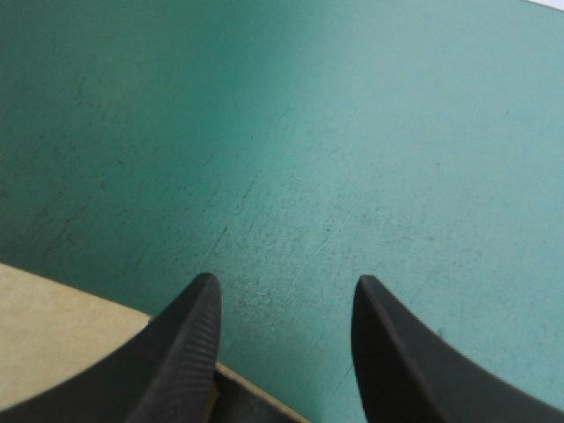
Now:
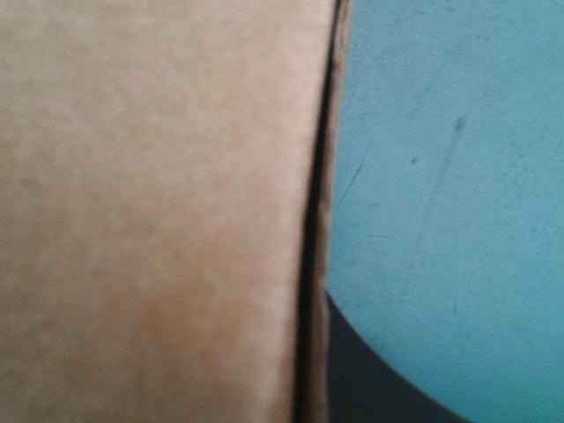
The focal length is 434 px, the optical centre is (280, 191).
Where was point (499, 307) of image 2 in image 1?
out of view
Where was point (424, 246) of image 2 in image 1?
out of view
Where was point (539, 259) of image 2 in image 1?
out of view
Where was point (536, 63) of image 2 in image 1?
[499, 289]
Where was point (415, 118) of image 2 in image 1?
hidden
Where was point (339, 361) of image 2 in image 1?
on the gripper
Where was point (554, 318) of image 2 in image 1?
out of view
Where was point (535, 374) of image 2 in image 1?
out of view
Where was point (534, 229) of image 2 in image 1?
out of view
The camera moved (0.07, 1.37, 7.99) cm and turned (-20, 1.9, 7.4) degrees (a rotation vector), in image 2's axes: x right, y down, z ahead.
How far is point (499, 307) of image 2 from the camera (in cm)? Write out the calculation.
Match in image 1: out of view, so can't triangulate
Depth by eye ~ 29.0 cm
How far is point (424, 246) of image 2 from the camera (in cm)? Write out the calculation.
Match in image 1: out of view, so can't triangulate
Depth by eye ~ 29.0 cm
